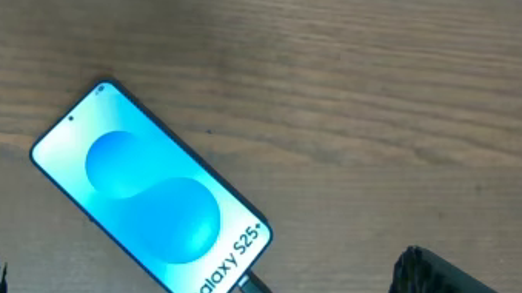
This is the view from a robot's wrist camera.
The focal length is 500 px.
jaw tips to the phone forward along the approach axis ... 18.7 centimetres
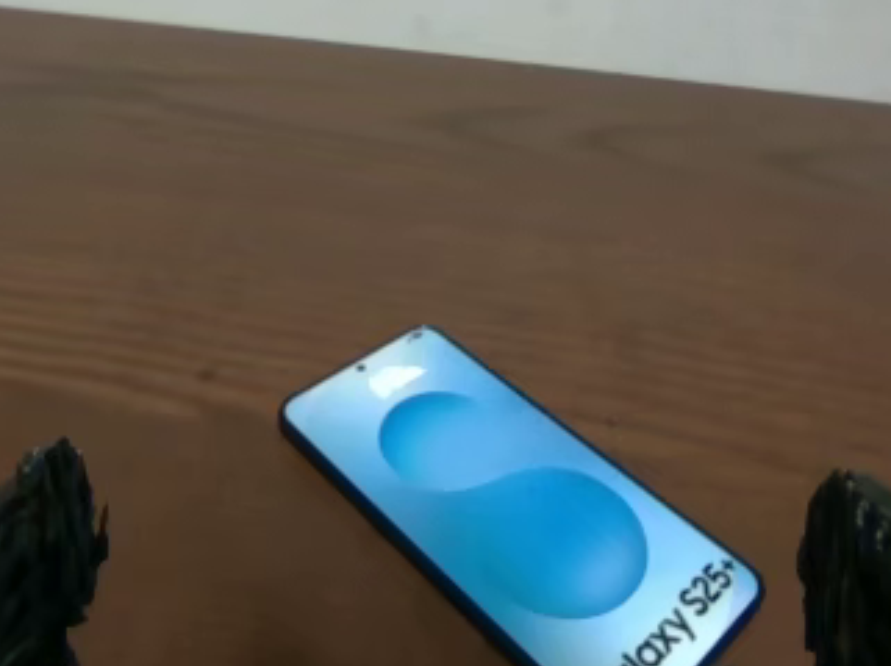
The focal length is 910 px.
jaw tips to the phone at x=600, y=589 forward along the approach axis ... 11.8 centimetres
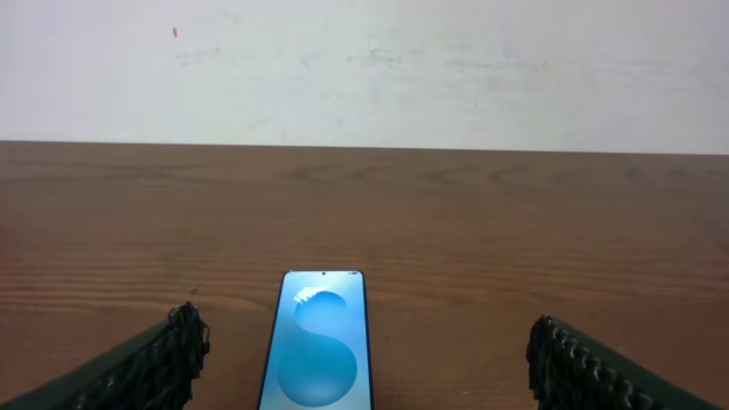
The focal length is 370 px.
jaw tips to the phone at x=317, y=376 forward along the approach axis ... 10.6 centimetres
